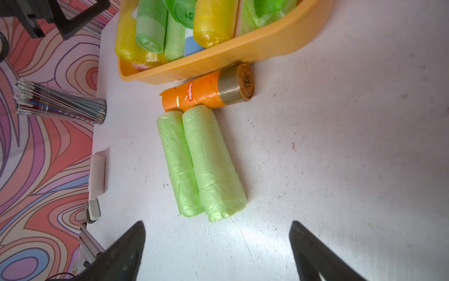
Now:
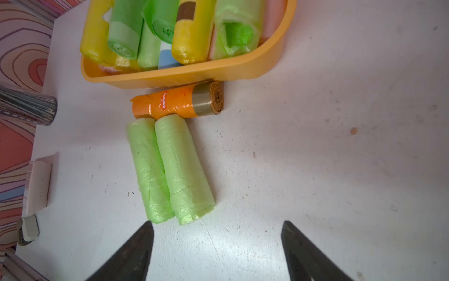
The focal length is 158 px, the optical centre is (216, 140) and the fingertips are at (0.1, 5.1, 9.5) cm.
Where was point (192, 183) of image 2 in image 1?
[220, 178]
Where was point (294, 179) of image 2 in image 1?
[350, 176]
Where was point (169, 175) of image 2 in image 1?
[197, 170]
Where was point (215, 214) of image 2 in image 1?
[248, 212]
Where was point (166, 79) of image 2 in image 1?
[191, 67]
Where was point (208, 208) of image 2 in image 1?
[239, 206]
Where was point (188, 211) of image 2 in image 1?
[217, 208]
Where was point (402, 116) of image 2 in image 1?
out of view
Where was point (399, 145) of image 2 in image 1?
out of view
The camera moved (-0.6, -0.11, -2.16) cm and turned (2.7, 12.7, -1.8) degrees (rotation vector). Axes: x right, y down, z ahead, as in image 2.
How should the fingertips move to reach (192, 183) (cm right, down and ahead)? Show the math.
Same point in image 1: (220, 178)
Lens distortion: small
Corrected for the turn = (220, 178) rotated by (-2.7, -12.7, 1.8) degrees = (183, 186)
Shift in x = 183 - 192 = -9 px, too small to triangulate
Depth ~ 20.5 cm
Right of the camera ~ -3.2 cm
Down from the camera ~ 5.2 cm
Offset = (right, down, depth) - fingertips = (-3.2, 5.2, 20.5) - (0.1, 5.1, 9.5) = (-3.3, 0.1, 11.0) cm
Is that point where the fingertips would close? no
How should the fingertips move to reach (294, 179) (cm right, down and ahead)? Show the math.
Same point in image 1: (350, 176)
Lens distortion: small
Corrected for the turn = (350, 176) rotated by (-2.7, -12.7, 1.8) degrees = (299, 181)
Shift in x = 299 - 294 = 5 px, too small to triangulate
Depth ~ 19.2 cm
Right of the camera ~ 9.5 cm
Down from the camera ~ 4.4 cm
Offset = (right, down, depth) - fingertips = (9.5, 4.4, 19.2) - (0.1, 5.1, 9.5) = (9.4, -0.7, 9.7) cm
Is that point where the fingertips would close? no
